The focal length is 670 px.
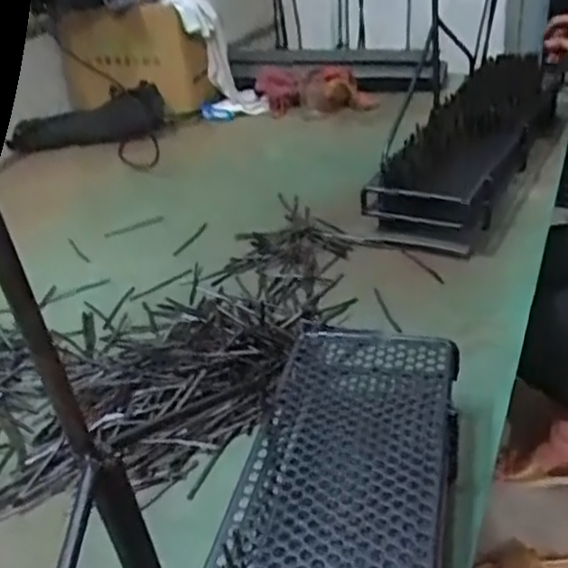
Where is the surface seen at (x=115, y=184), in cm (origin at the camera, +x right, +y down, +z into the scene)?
(-29.7, -17.5, 119.7)

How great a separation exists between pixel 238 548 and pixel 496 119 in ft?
2.612

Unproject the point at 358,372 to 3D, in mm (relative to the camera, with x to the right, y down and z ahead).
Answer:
(64, 76, 576)

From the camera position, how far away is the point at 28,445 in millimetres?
666

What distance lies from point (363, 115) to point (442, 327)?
2.449ft

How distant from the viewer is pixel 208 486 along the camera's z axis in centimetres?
59.1

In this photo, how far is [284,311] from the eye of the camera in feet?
2.724

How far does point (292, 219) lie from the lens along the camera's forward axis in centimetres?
104.6

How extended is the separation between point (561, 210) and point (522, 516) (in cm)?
154.4

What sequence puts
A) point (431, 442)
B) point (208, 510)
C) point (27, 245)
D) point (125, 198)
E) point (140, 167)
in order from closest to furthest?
point (431, 442) → point (208, 510) → point (27, 245) → point (125, 198) → point (140, 167)

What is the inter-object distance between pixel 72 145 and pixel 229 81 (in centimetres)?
41.8

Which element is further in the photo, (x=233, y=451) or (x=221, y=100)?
(x=221, y=100)

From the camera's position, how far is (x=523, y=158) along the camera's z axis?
1.075 metres

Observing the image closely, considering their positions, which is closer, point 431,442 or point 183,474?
point 431,442

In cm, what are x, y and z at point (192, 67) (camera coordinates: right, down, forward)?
(-20.5, -48.6, 153.3)

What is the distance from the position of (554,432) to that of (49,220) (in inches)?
37.82

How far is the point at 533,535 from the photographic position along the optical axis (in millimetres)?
1129

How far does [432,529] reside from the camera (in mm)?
415

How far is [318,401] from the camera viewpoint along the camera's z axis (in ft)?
1.789

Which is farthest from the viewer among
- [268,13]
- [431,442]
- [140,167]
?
[268,13]

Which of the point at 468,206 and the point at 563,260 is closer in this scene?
the point at 468,206

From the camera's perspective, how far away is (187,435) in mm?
638

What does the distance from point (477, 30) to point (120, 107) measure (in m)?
1.803
